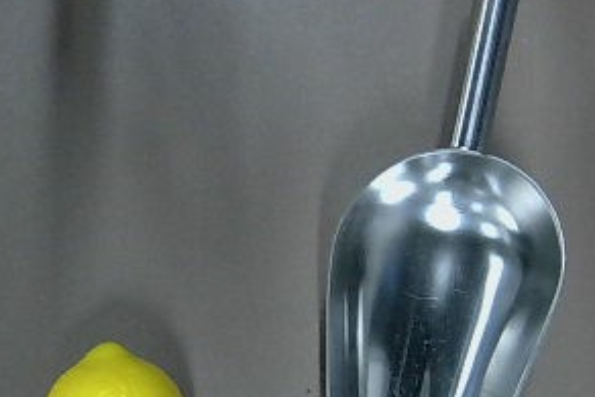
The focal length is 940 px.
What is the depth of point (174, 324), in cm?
42.7
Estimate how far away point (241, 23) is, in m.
0.432
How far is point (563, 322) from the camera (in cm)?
43.0
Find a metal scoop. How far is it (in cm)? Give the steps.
Position in the image: (447, 251)
Edge pixels: (378, 178), (562, 239)
Size in pixels = sqrt((562 - 378)^2 + (239 - 178)^2) = 194 px
True size ≈ 8.0 cm
Depth = focal length * true size / size in pixels = 940 * 8.0 / 194 = 38.8 cm
